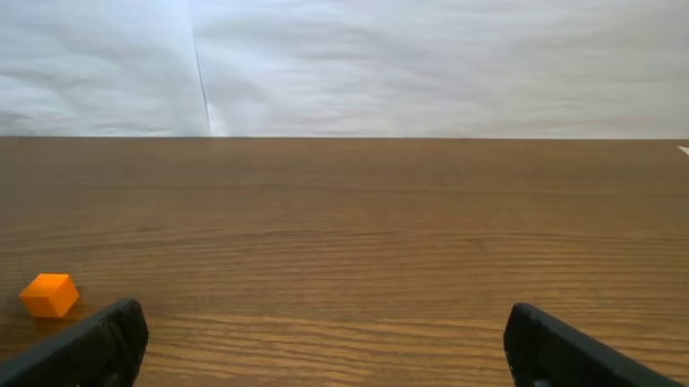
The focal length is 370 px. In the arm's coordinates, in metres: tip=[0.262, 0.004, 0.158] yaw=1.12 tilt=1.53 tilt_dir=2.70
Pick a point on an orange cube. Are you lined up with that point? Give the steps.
Orange cube: at (49, 294)
Where the gripper would land, going straight down: below the image
Offset right in the image ≈ -0.235 m
Offset up in the image ≈ 0.152 m
Image right, in the arm's axes = (cos(yaw), sin(yaw)) = (cos(1.12), sin(1.12)) = (0.436, 0.900)
Image up, in the arm's axes = (-sin(yaw), cos(yaw)) = (-0.900, 0.436)
Move = offset right · image right + offset up · image up = -0.235 · (0.436, 0.900) + 0.152 · (-0.900, 0.436) = (-0.239, -0.145) m
Goal = tip + move = (0.262, 0.004) + (-0.239, -0.145) = (0.023, -0.141) m
Length of the move = √((-0.239)² + (-0.145)²) = 0.280 m
Lined up (within 0.02 m)? 0.280 ≥ 0.02, so no
